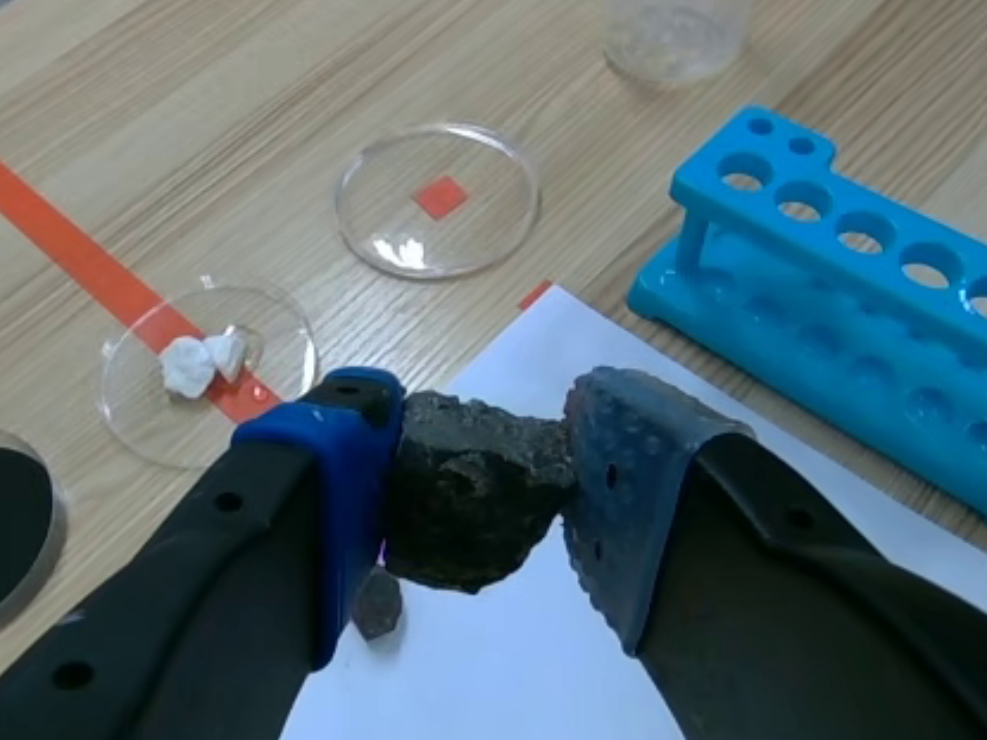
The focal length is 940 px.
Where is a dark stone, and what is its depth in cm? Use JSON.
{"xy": [483, 474], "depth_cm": 11.9}
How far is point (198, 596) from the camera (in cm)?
8.4
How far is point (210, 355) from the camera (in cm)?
37.6
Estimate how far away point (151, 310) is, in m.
0.410
